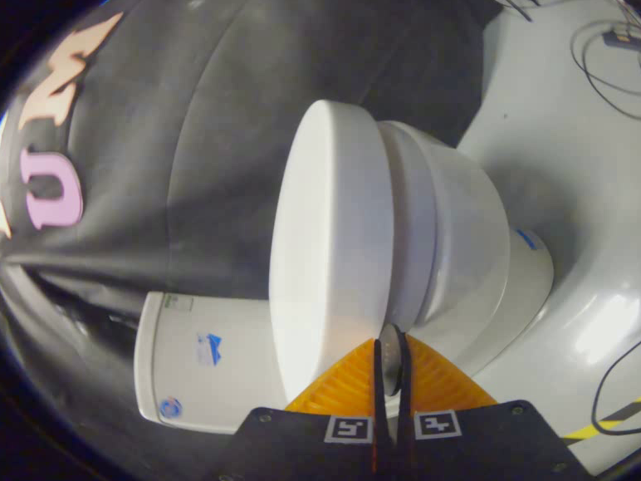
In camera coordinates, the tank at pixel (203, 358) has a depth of 417 mm.
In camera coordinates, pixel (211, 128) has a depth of 533 mm.
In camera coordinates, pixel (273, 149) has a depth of 596 mm.
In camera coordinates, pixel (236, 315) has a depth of 530 mm.
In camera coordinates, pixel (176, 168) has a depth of 582 mm.
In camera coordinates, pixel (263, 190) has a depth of 668 mm.
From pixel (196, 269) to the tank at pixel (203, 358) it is 454 mm.
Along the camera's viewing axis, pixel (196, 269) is 812 mm out.
